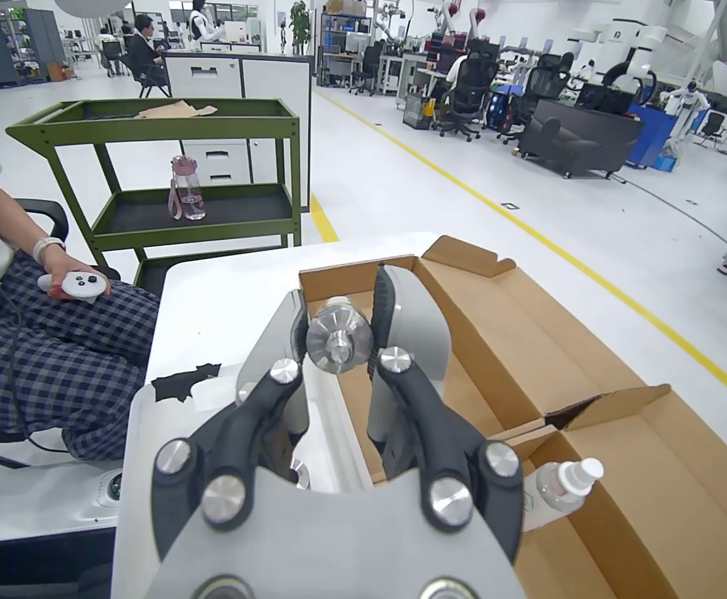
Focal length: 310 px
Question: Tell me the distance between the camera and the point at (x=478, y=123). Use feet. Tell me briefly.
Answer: 15.1ft from the camera.

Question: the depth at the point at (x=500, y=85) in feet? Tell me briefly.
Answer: About 14.1ft.

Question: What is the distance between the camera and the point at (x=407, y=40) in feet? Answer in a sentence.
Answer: I'd estimate 16.6ft.

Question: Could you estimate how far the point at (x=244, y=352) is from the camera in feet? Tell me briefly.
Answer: Around 1.5ft.

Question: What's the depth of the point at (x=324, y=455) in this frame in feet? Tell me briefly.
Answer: 1.2ft from the camera.

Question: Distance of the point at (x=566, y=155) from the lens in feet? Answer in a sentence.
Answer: It's about 10.6ft away.

